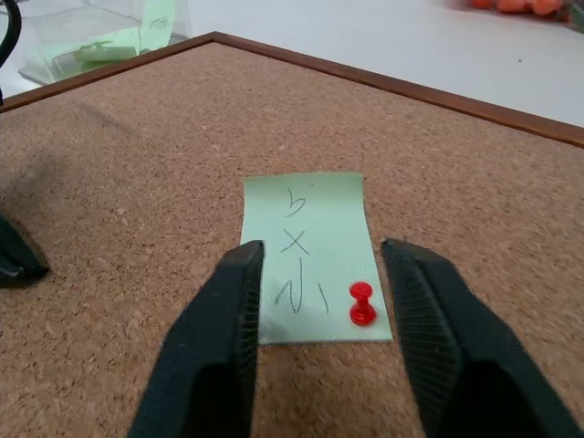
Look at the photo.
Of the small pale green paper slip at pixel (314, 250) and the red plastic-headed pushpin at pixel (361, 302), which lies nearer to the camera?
That would be the red plastic-headed pushpin.
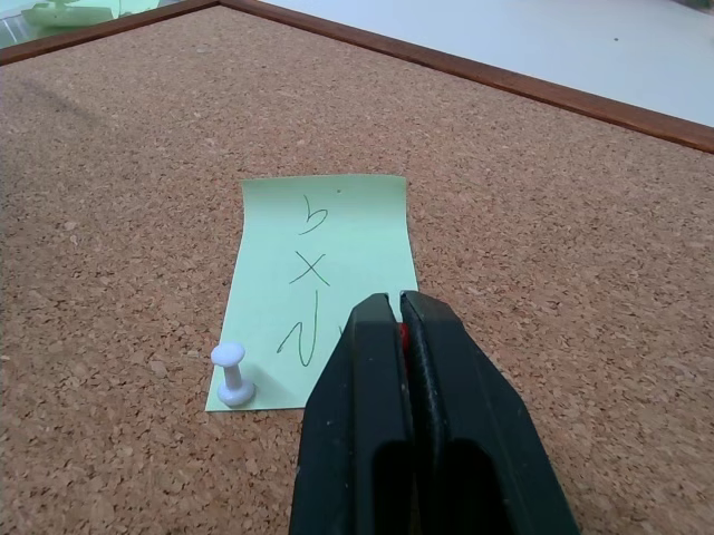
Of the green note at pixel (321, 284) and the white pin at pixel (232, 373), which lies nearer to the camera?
That would be the white pin.
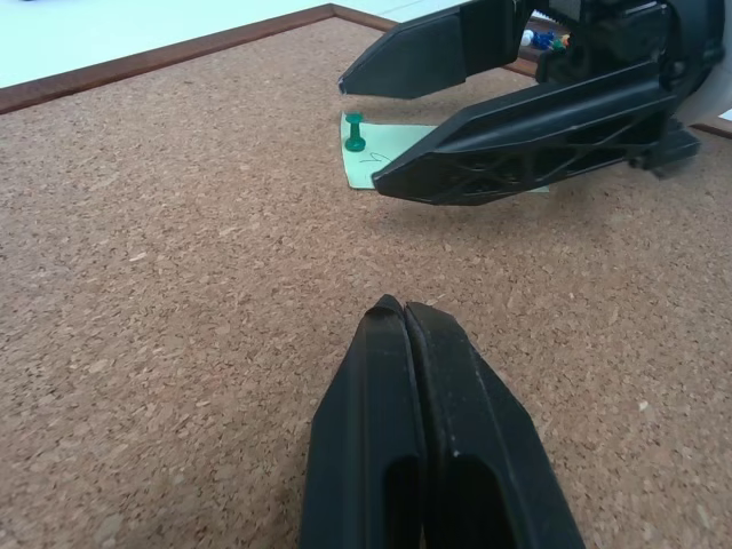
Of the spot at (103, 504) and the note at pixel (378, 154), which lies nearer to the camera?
That would be the spot at (103, 504).
